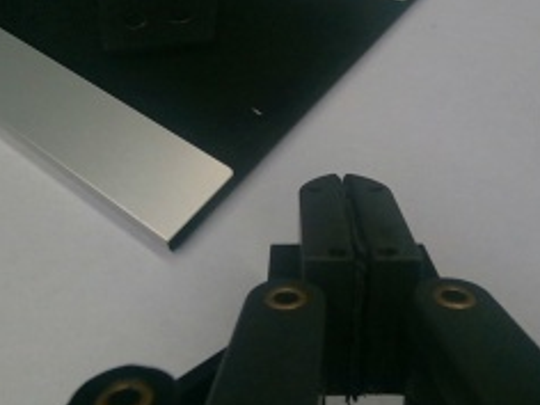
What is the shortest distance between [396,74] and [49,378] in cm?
14.3

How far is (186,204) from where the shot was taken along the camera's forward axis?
0.489ft

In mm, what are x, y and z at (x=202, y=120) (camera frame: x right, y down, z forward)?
(-22, -28, 166)

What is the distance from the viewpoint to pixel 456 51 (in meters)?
0.182

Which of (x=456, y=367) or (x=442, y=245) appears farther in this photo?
(x=442, y=245)

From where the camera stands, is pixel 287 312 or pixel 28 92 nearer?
pixel 287 312

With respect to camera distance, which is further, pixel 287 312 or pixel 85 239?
pixel 85 239

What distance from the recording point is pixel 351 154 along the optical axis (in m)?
0.157

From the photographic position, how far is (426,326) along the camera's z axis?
0.210ft

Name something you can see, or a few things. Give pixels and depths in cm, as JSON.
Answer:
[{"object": "plate", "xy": [296, 19], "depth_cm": 19.2}]

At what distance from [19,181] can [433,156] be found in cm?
12.9

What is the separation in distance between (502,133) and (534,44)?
51 millimetres

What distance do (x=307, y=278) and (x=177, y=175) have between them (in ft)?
0.293

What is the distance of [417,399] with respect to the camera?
71 mm

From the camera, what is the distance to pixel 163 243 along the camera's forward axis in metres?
0.143

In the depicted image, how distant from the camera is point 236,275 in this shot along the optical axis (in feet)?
0.448

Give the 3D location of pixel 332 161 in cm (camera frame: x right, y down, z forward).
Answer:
(2.0, -1.3, 15.6)

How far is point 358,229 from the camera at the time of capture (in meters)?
0.083
